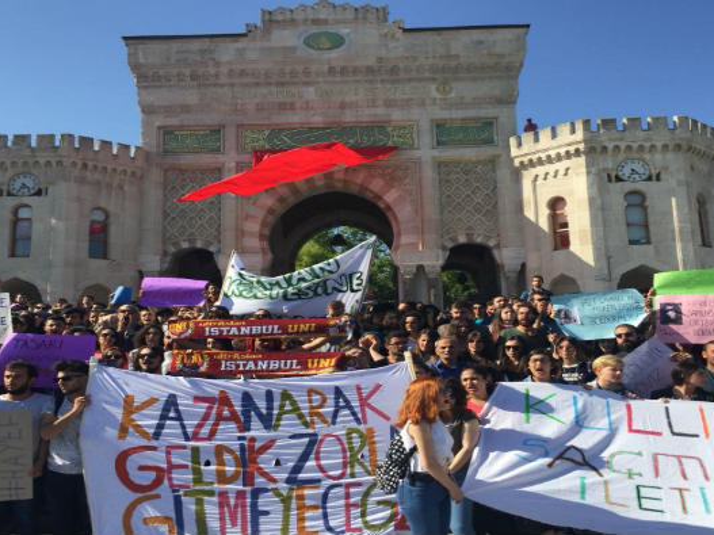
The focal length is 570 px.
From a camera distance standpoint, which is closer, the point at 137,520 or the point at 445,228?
the point at 137,520

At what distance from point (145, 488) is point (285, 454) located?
114cm

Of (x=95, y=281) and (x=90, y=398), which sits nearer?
(x=90, y=398)

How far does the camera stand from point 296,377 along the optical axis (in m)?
5.19

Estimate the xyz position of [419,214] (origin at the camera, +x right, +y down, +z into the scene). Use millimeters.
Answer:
(1993, -1695, 18340)

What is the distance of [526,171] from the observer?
18.3 metres

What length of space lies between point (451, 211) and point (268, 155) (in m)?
6.13

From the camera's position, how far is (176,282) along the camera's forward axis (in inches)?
396

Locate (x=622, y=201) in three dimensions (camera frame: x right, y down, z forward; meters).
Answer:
(7.92, -1.98, 17.15)

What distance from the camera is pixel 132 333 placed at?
8.22 m

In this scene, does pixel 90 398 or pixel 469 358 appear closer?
pixel 90 398

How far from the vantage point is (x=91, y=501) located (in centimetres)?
449

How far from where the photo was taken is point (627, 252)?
666 inches

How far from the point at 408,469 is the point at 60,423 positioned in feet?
9.06

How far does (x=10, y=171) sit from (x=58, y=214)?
2.15 m

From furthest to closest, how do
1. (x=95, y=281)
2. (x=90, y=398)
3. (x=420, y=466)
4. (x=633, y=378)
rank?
(x=95, y=281)
(x=633, y=378)
(x=90, y=398)
(x=420, y=466)

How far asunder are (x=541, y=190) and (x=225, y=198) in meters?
10.1

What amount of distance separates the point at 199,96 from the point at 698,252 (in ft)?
53.1

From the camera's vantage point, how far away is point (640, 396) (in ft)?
19.4

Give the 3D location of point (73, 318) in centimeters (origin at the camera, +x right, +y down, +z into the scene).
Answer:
(-437, 79, 876)

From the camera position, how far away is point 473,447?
430 cm

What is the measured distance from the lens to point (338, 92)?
18.8 meters

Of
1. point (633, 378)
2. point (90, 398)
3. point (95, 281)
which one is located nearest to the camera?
point (90, 398)
